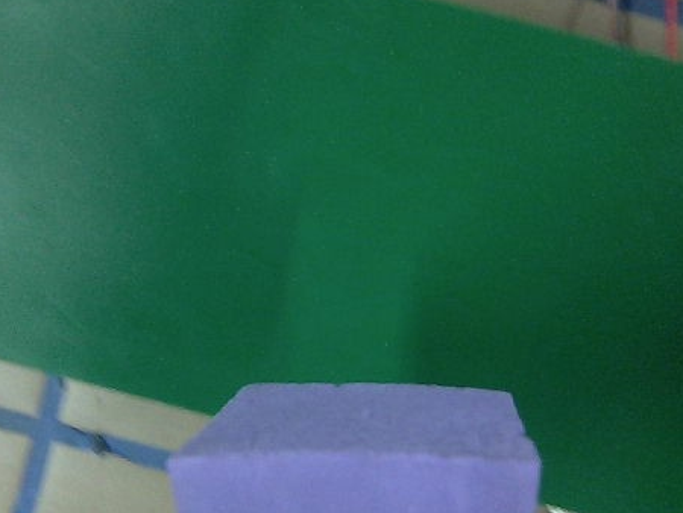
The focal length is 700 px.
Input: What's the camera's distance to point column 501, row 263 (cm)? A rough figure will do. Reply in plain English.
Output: The distance between the lens and point column 501, row 263 is 23 centimetres.
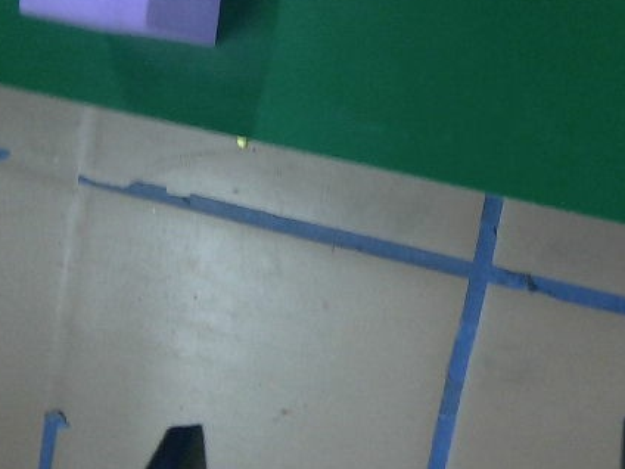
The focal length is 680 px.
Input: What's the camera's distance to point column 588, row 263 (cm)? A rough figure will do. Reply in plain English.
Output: The distance between the lens and point column 588, row 263 is 35 centimetres.
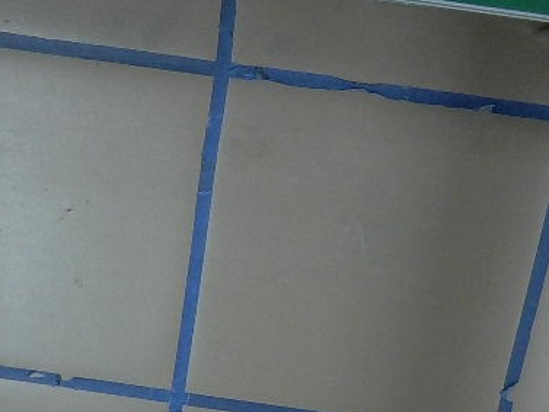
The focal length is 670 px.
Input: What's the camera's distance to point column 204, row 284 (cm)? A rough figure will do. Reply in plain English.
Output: The distance between the lens and point column 204, row 284 is 48 centimetres.
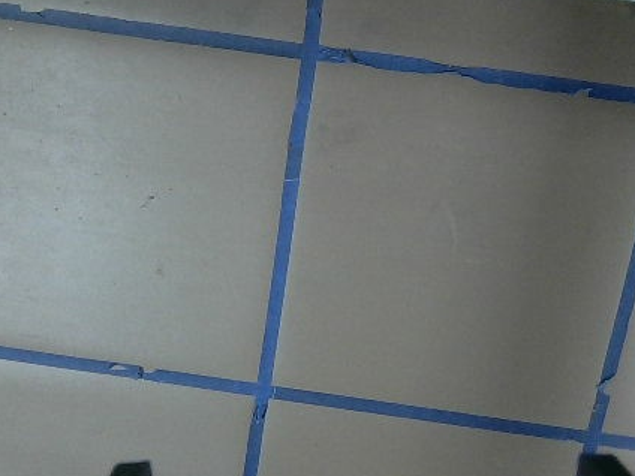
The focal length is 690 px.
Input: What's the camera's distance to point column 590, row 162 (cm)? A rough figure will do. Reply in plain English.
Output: The distance between the lens and point column 590, row 162 is 46 centimetres.
